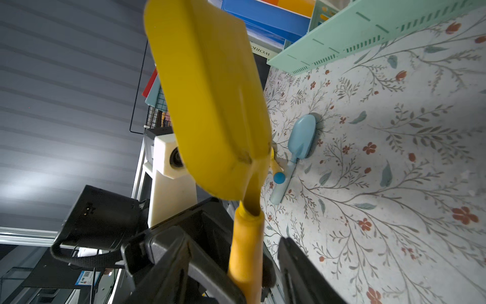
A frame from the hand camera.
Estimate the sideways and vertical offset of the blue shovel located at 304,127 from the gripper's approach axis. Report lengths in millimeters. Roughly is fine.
right 145, down 36
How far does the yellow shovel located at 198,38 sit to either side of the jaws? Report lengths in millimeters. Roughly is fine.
left 16
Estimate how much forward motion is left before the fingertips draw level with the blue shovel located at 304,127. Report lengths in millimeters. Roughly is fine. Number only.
284
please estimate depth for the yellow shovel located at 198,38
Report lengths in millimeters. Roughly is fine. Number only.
72
